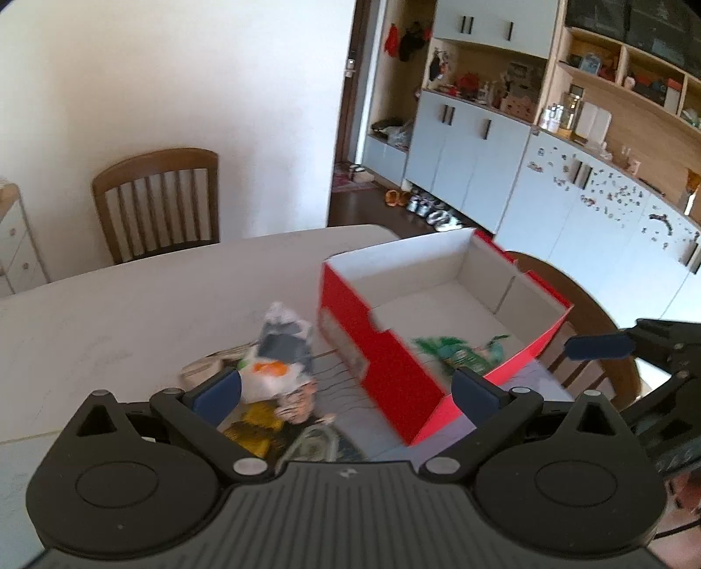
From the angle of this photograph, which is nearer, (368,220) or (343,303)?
(343,303)

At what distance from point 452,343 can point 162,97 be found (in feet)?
3.585

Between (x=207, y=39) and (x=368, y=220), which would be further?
(x=368, y=220)

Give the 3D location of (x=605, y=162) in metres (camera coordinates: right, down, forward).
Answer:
(1.374, -0.708, 1.239)

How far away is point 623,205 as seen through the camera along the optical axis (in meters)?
1.227

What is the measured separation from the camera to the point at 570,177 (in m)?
1.454

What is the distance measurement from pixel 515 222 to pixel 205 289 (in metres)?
1.938

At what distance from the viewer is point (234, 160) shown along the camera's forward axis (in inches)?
43.37

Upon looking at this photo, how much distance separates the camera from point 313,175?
4.366 ft

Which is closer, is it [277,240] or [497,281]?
[497,281]

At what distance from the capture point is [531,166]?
64.75 inches

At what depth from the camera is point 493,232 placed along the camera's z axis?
2.029 m

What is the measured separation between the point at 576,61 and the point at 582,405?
2.247 m

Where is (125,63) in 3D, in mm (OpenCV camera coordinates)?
(-663, -696, 632)

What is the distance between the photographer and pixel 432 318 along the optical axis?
1.593 ft

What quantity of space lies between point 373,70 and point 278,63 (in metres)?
1.934

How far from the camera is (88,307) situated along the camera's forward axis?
40.2 centimetres
